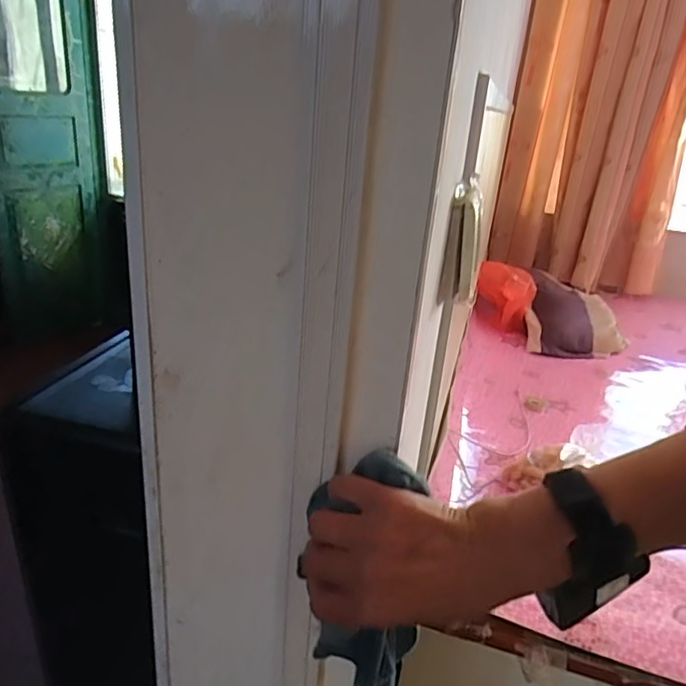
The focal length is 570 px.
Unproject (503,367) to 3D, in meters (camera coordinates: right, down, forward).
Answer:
(0.423, 0.064, 1.488)

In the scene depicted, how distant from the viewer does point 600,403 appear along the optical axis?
4.632 feet

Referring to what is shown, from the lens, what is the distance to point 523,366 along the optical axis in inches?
60.44

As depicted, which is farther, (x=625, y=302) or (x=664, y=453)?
(x=625, y=302)

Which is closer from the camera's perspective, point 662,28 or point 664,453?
point 664,453

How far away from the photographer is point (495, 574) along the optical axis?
1.063ft

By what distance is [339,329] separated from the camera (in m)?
0.35

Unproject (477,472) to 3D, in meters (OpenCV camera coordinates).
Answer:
(0.242, 0.233, 1.020)

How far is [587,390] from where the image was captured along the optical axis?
4.797ft

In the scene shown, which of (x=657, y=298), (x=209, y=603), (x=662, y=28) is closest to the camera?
(x=209, y=603)

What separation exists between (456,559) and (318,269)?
0.19m

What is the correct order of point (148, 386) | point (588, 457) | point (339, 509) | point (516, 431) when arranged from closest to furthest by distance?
1. point (339, 509)
2. point (148, 386)
3. point (588, 457)
4. point (516, 431)

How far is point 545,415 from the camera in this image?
1.29 m

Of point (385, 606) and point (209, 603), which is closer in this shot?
point (385, 606)

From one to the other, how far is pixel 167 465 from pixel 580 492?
0.972 feet

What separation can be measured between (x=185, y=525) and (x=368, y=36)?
0.38 metres

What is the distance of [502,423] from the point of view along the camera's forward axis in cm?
119.4

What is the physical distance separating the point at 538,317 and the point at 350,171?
152.1 cm

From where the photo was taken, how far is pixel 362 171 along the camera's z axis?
0.32 m

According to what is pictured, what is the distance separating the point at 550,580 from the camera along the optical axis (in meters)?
0.32

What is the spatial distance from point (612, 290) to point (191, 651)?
2103 mm

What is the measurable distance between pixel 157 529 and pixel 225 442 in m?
0.12

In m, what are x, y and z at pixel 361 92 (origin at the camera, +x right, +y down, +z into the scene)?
(0.010, -0.135, 0.304)
